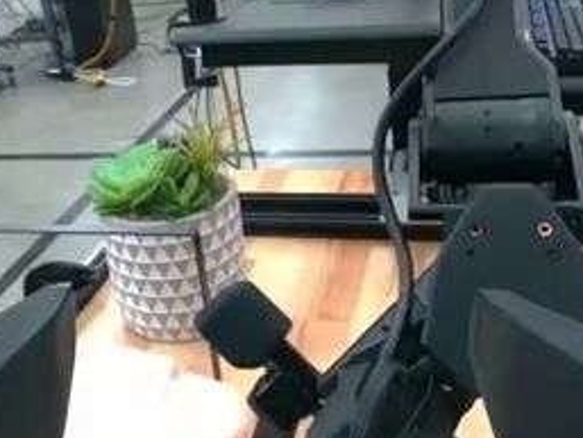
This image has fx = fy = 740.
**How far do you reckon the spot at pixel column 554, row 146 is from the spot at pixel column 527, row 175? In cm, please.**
1.7

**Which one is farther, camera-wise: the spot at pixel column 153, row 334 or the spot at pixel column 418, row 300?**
spot at pixel column 153, row 334

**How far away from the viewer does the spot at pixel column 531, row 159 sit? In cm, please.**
33.2

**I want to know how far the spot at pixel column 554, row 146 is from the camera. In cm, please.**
33.1

